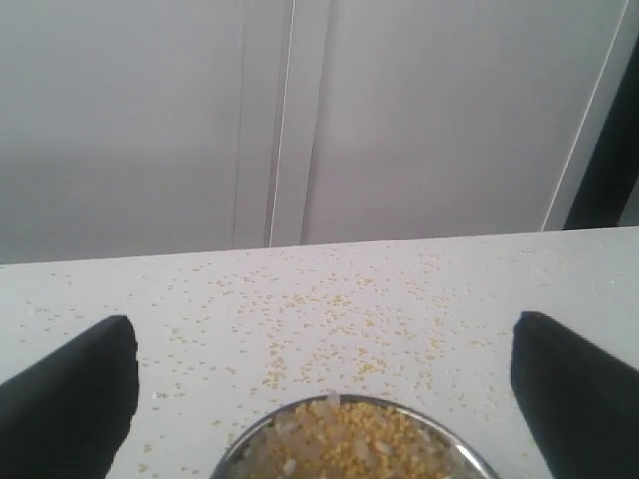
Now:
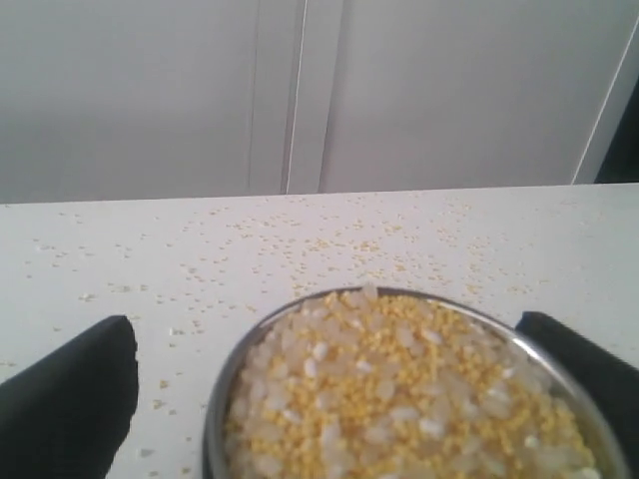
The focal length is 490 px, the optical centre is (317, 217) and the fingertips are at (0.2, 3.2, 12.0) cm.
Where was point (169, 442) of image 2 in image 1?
out of view
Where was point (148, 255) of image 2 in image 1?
[134, 316]
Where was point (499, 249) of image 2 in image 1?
[463, 302]
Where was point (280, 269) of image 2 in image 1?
[257, 328]
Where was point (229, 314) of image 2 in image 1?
[209, 376]
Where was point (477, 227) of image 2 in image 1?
[444, 278]
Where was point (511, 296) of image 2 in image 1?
[471, 350]
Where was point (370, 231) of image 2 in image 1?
[344, 284]
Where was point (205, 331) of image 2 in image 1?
[186, 394]
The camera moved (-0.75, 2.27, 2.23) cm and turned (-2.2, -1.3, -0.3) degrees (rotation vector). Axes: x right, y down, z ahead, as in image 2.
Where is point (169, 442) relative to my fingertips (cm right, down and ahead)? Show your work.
Same point in image 1: out of view, so can't triangulate
Depth by eye ≈ 15.4 cm
Right of the camera = (x − centre x) × depth ÷ focal length = (169 − 317) × 15.4 ÷ 490 = -4.7 cm
Down from the camera = (y − centre y) × depth ÷ focal length = (442 − 217) × 15.4 ÷ 490 = 7.1 cm
Offset = (right, down, depth) − fingertips = (-4.7, 7.1, 15.4) − (0.2, 3.2, 12.0) = (-4.9, 3.9, 3.4) cm
Between the fingers? no
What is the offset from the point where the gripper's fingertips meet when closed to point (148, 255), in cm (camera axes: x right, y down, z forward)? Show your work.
Same point in image 1: (134, 316)
Lens distortion: small
Without the rotation = (134, 316) rotated by (2.2, 1.3, 0.3) degrees = (147, 295)
Parallax in y = 295 − 255 = 40 px
Pixels from centre = 295 − 217 = 78 px
Depth = (focal length × move down − pixels from centre × move ahead) ÷ parallax = (490 × 2.27 − 78 × 2.23) ÷ 40 = (1112.3 − 173.94) ÷ 40 = 938.36 ÷ 40 = 23.5 cm
Right of the camera = (x − centre x) × depth ÷ focal length = (148 − 317) × 23.5 ÷ 490 = -8.1 cm
Down from the camera = (y − centre y) × depth ÷ focal length = (255 − 217) × 23.5 ÷ 490 = 1.8 cm
Offset = (right, down, depth) − fingertips = (-8.1, 1.8, 23.5) − (0.2, 3.2, 12.0) = (-8.3, -1.4, 11.5) cm
Between the fingers? no
